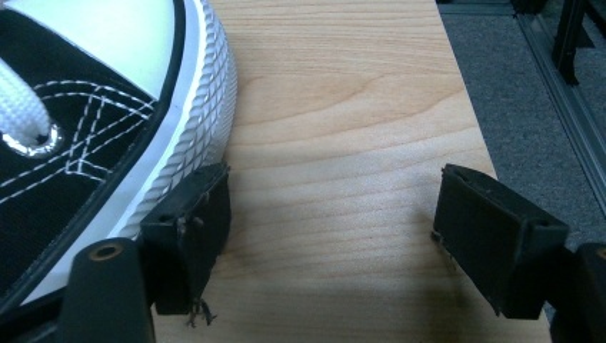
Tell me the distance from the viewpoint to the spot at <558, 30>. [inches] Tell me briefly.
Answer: Its depth is about 35.2 inches.
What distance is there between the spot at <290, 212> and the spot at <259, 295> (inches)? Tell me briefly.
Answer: Estimated: 1.1 inches.
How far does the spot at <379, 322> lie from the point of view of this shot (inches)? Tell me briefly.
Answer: Close to 3.7 inches.
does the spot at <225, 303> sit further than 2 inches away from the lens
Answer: Yes
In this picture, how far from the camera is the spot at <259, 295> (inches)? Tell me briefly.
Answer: Close to 3.8 inches.
